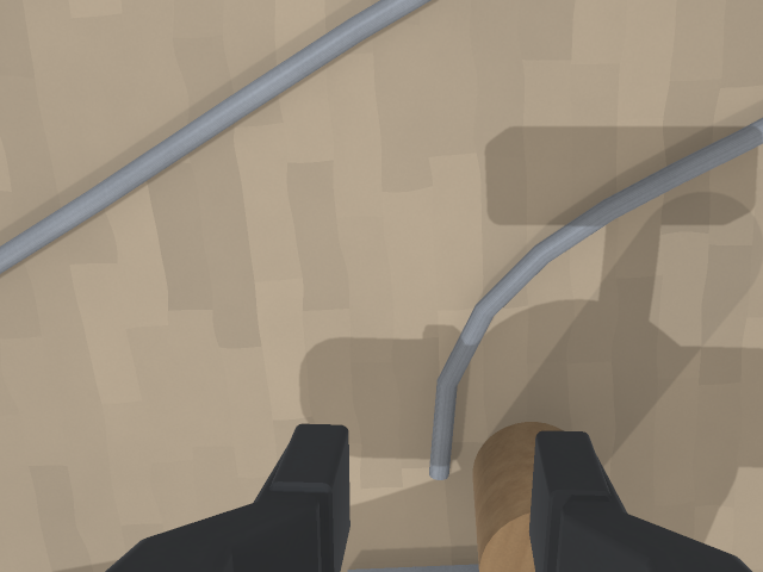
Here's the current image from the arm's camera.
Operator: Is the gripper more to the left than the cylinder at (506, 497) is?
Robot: yes
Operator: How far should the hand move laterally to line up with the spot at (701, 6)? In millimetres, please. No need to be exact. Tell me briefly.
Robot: 71 millimetres to the right or so.
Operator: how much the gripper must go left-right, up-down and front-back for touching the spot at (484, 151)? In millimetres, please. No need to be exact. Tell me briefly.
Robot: 11 millimetres to the right, 46 millimetres up and 100 millimetres forward.
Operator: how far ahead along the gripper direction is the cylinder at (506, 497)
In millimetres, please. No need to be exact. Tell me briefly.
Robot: About 61 millimetres, forward only.
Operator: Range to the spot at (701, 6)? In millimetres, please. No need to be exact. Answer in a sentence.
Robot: It's about 199 millimetres away.
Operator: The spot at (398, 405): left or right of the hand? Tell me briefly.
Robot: Left, I think.
